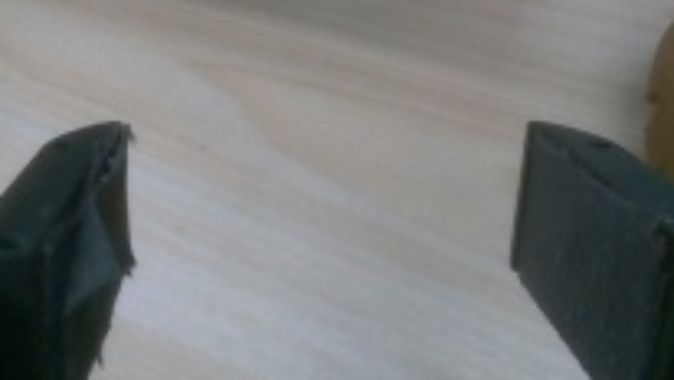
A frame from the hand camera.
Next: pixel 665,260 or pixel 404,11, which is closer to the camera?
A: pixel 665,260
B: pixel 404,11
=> A
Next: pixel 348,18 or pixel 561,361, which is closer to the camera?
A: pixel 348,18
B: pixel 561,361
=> B
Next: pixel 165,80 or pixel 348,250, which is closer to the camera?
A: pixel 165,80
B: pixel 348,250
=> B
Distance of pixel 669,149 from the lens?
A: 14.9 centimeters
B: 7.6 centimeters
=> A
